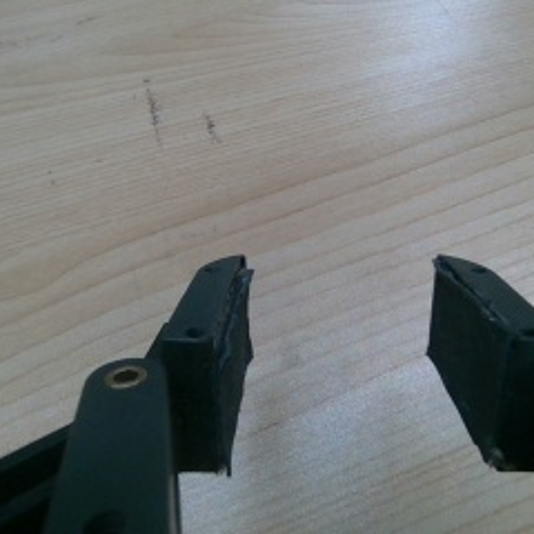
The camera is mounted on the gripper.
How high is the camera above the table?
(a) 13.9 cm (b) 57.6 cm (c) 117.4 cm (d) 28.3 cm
(a) 13.9 cm

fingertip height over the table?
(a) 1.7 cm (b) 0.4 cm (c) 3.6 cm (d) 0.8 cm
(c) 3.6 cm

